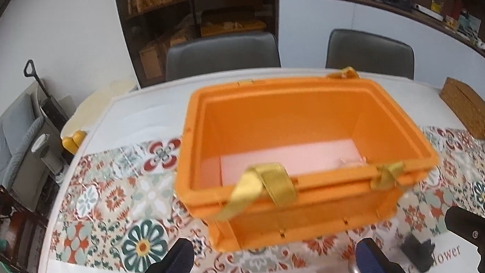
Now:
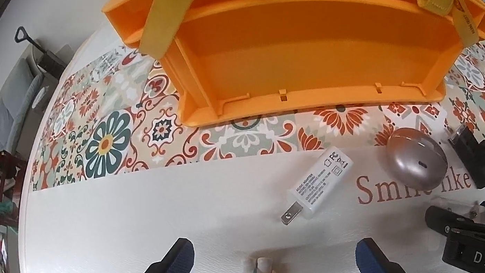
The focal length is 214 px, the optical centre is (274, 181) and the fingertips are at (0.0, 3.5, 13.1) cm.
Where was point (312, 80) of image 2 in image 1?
[301, 223]
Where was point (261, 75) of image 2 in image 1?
[269, 224]
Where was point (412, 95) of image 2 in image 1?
[370, 220]
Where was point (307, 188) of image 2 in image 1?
out of view
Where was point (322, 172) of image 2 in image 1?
out of view
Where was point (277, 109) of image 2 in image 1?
[278, 242]
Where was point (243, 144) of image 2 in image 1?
[256, 264]
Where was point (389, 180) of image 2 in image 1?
out of view
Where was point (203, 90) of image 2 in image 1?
[232, 231]
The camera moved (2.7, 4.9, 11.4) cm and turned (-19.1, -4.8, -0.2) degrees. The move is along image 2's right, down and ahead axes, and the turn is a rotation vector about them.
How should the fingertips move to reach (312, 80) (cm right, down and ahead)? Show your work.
In image 1: (301, 223)
Lens distortion: too large to triangulate
Estimated depth ≈ 16.9 cm
Right of the camera ≈ 3.3 cm
Down from the camera ≈ -8.8 cm
Offset = (right, down, depth) − fingertips = (3.3, -8.8, 16.9) − (0.0, 3.5, 13.1) = (3.3, -12.3, 3.8) cm
Between the fingers? no
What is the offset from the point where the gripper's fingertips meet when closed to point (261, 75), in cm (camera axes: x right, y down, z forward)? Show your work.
In image 1: (269, 224)
Lens distortion: too large to triangulate
Estimated depth ≈ 15.6 cm
Right of the camera ≈ -1.1 cm
Down from the camera ≈ -8.5 cm
Offset = (right, down, depth) − fingertips = (-1.1, -8.5, 15.6) − (0.0, 3.5, 13.1) = (-1.1, -12.0, 2.5) cm
Between the fingers? no
